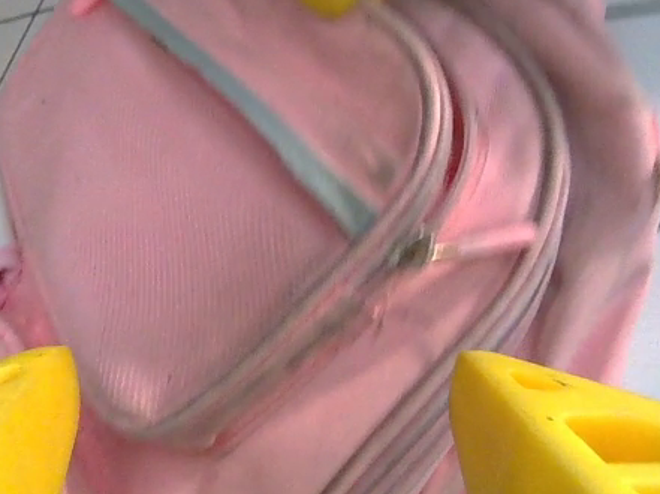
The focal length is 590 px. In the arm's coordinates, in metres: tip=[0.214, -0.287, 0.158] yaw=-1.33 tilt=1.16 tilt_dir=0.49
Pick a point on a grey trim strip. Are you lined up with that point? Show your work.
Grey trim strip: at (252, 108)
Where the gripper would land if it went straight down: (405, 455)
Error right in the image ≈ -0.019 m
Error up in the image ≈ 0.089 m
Image right, in the arm's axes = (cos(yaw), sin(yaw)) = (cos(-1.33), sin(-1.33)) = (0.238, -0.971)
Image up, in the arm's axes = (-sin(yaw), cos(yaw)) = (0.971, 0.238)
Move = error right · image right + error up · image up = -0.019 · (0.238, -0.971) + 0.089 · (0.971, 0.238) = (0.082, 0.040) m
Goal = tip + move = (0.214, -0.287) + (0.082, 0.040) = (0.296, -0.247) m
Distance to move = √(0.082² + 0.040²) = 0.091 m
Lined up (within 0.02 m)? 0.091 ≥ 0.02, so no
